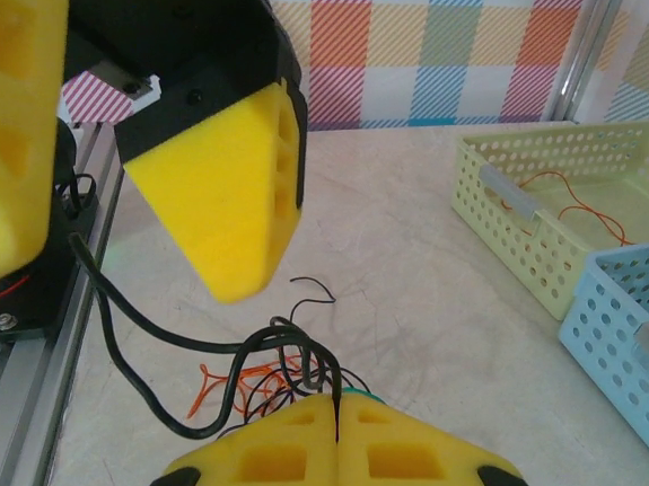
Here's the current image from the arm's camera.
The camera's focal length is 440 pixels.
- distance from camera to the spot at pixel 589,49, in cm? Roughly is fine. Use a full sentence.
- The photo places the spot at pixel 589,49 at a depth of 73 cm.
- distance from camera to the spot at pixel 190,160, in cm? Roughly is fine. Use a full sentence.
- The photo places the spot at pixel 190,160 at a depth of 13 cm.
- distance from camera to the spot at pixel 102,97, in cm? Roughly is fine. Use a full sentence.
- The photo places the spot at pixel 102,97 at a depth of 64 cm.
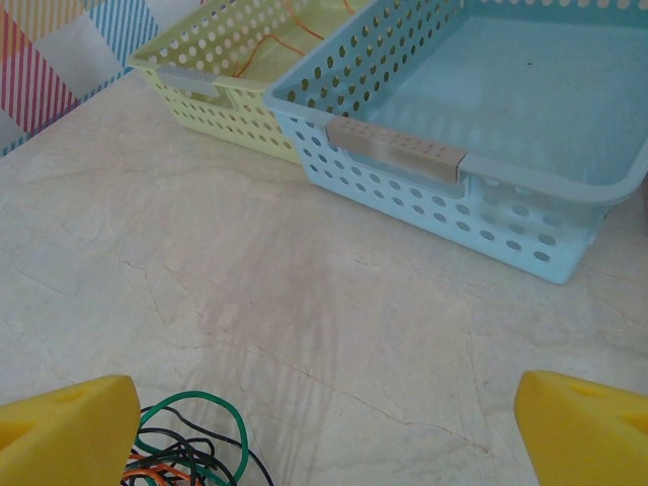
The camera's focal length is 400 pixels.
- distance from camera to the spot at pixel 324,98, in cm? Roughly is fine. Use a full sentence.
- The photo places the spot at pixel 324,98 at a depth of 30 cm.
- distance from camera to the spot at pixel 240,209, in cm? Roughly is fine. Use a full sentence.
- The photo places the spot at pixel 240,209 at a depth of 33 cm.
- distance from camera to the spot at pixel 184,49, in cm? Roughly is fine. Use a full sentence.
- The photo places the spot at pixel 184,49 at a depth of 41 cm.
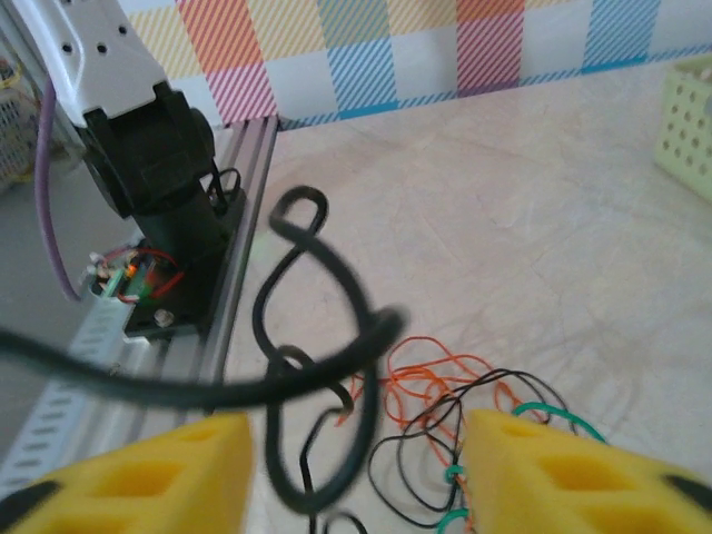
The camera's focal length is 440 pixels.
- distance from camera to the spot at pixel 56,297, in cm? Roughly is fine. Use a full sentence.
- The photo places the spot at pixel 56,297 at a depth of 40 cm.
- distance from camera to the spot at pixel 419,147, in cm? Roughly is fine. Use a full sentence.
- The photo places the spot at pixel 419,147 at a depth of 49 cm.
- distance from camera to the spot at pixel 28,395, in cm? Roughly is fine. Use a full sentence.
- The photo places the spot at pixel 28,395 at a depth of 32 cm.
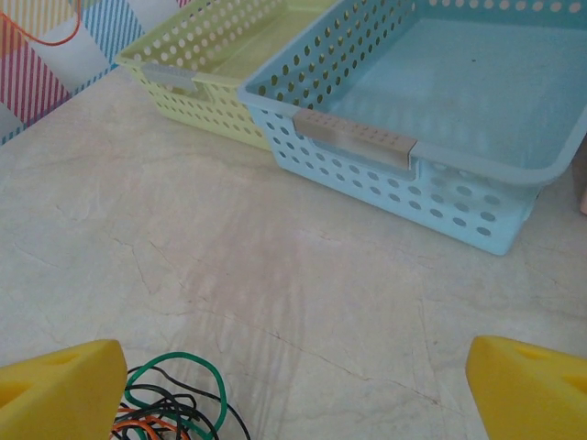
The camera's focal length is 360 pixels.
- distance from camera to the spot at pixel 455,65, in cm? Roughly is fine. Use a full sentence.
- The photo places the spot at pixel 455,65 at a depth of 35 cm.
- distance from camera to the spot at pixel 518,364, in cm? Roughly is fine. Use a full sentence.
- The photo places the spot at pixel 518,364 at a depth of 7 cm.
- distance from camera to the spot at pixel 495,345, in cm? Roughly is fine. Use a full sentence.
- The photo places the spot at pixel 495,345 at a depth of 8 cm.
